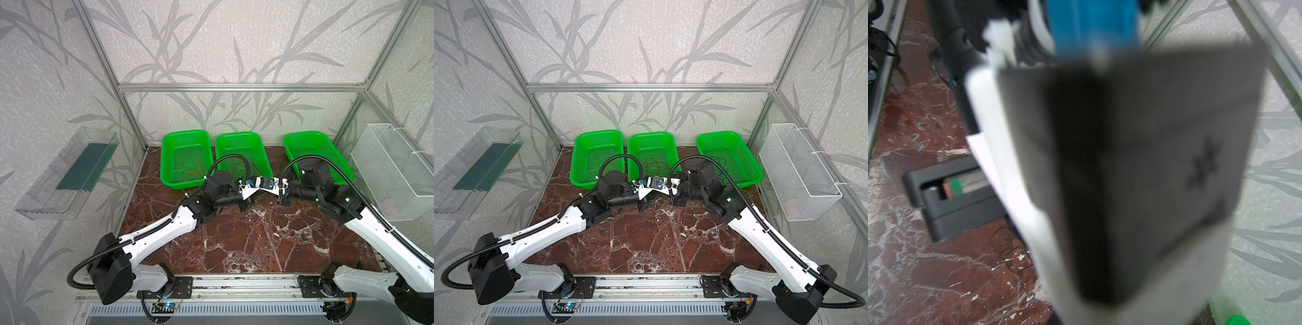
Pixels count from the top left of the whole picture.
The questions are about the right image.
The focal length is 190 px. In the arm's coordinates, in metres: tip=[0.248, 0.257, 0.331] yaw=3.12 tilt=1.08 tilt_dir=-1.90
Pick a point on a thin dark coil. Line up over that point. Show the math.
Thin dark coil: pixel (1010, 250)
Going straight down, the gripper lands at: (1004, 275)
Error right in the picture: about 0.002 m
Error up in the picture: about 0.037 m
Picture right, in the arm's axes = (cos(yaw), sin(yaw)) = (cos(3.12), sin(3.12)) = (-1.000, 0.022)
Picture up, in the arm's axes = (-sin(yaw), cos(yaw)) = (-0.022, -1.000)
Move = error right * picture right + error up * picture up = 0.002 * (-1.000, 0.022) + 0.037 * (-0.022, -1.000) = (-0.003, -0.037) m
Target = tip + move = (0.248, 0.257) + (-0.003, -0.037) = (0.245, 0.220) m
Length of the move = sqrt((-0.003)^2 + (-0.037)^2) = 0.037 m
Lined up already (within 0.02 m)? 0.037 >= 0.02, so no
